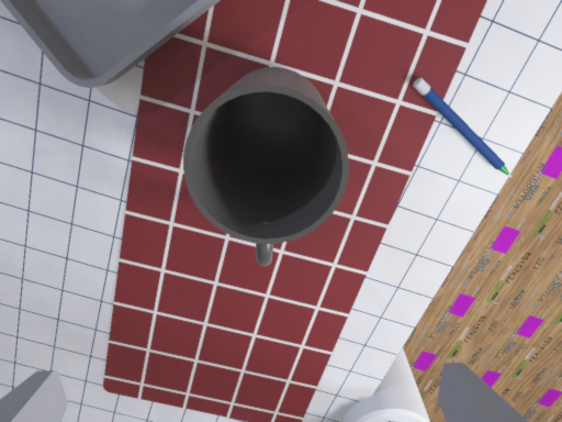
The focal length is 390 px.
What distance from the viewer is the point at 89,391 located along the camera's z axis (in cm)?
40.5

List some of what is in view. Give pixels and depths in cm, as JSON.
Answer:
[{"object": "pen", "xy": [460, 125], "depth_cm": 27.8}, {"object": "mug", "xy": [267, 159], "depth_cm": 29.5}]

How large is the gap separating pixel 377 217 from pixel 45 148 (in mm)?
266

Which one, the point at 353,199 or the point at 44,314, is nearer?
the point at 353,199

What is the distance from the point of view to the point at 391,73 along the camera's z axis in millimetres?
272

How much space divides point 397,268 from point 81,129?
11.01 inches

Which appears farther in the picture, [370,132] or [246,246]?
[246,246]

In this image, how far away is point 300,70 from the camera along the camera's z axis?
0.272 metres

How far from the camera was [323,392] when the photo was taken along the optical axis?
400 mm

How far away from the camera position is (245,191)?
0.248 meters

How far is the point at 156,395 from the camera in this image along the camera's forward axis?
0.404 metres

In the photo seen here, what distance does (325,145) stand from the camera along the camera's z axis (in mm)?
258

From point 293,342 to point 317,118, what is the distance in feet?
0.701

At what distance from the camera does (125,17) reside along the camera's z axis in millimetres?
258

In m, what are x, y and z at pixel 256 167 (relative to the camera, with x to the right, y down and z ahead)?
(-0.019, -0.033, 0.298)

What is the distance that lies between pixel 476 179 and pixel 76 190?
31.9 cm

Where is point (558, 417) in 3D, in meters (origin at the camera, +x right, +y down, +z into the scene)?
(0.943, 0.700, 1.319)
